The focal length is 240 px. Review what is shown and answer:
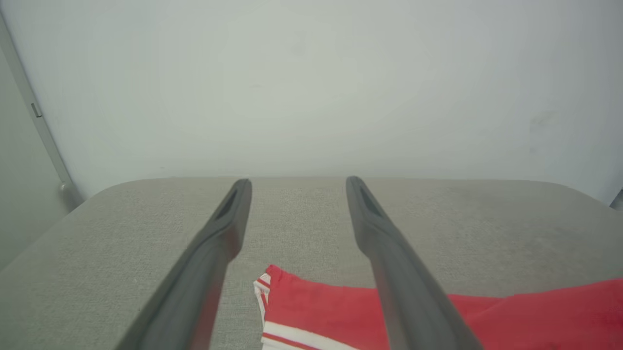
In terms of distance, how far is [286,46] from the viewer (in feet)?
1.845

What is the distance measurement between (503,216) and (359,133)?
0.374 metres

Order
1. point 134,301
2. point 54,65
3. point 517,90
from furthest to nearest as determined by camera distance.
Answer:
point 517,90 > point 54,65 > point 134,301

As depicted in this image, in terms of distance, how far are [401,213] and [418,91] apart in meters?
0.380

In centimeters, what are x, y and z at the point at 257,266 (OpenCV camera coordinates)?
(-6.5, 12.5, 29.5)

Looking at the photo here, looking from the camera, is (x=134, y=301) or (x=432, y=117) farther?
(x=432, y=117)

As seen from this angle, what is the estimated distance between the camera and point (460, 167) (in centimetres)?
74.0

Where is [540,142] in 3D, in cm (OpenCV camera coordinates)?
(71.9, -7.6, 71.9)

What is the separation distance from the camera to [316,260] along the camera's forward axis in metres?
0.307

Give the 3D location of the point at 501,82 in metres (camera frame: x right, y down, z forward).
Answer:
(0.519, -0.227, 0.632)

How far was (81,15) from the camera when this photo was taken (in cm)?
50.4

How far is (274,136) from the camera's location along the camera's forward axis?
658mm

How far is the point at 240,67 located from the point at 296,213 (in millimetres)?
394

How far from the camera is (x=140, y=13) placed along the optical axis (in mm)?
513

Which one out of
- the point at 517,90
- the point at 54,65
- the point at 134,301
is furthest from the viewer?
the point at 517,90

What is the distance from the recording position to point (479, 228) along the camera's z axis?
0.377m

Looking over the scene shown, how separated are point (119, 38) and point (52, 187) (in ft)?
1.548

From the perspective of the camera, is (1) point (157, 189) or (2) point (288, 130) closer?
(1) point (157, 189)

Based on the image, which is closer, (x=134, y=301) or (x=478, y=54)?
(x=134, y=301)

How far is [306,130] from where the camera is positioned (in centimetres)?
65.6

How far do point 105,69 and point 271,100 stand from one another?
405mm

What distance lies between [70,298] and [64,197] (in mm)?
632

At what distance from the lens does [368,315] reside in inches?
9.64
